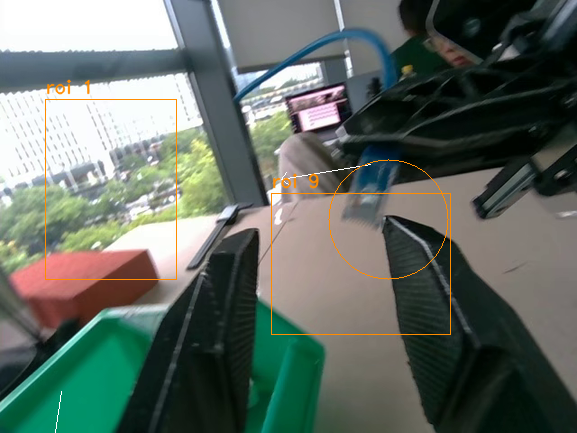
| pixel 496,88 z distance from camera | 10 centimeters. |
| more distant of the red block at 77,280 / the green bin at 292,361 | The red block. |
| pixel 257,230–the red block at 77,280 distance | 49 centimeters. |
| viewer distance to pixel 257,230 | 10 centimeters. |
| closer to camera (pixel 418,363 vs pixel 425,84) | Pixel 418,363. |
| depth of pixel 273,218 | 67 centimeters. |
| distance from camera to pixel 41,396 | 25 centimeters. |
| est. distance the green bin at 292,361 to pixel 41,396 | 18 centimeters. |
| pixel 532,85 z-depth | 10 centimeters. |
